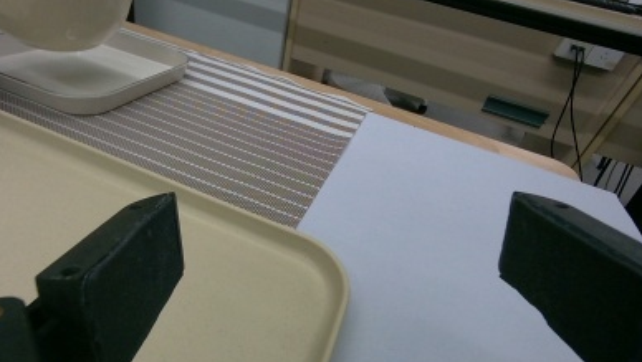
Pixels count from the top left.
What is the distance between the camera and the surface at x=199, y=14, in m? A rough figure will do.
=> 1.48 m.
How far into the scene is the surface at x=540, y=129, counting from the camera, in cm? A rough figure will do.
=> 130 cm.
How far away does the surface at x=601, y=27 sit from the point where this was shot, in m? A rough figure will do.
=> 0.87 m.
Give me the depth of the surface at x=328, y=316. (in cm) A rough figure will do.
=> 17 cm.
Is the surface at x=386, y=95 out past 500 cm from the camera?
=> Nope.
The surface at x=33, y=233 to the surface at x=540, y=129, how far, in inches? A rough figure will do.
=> 58 in.
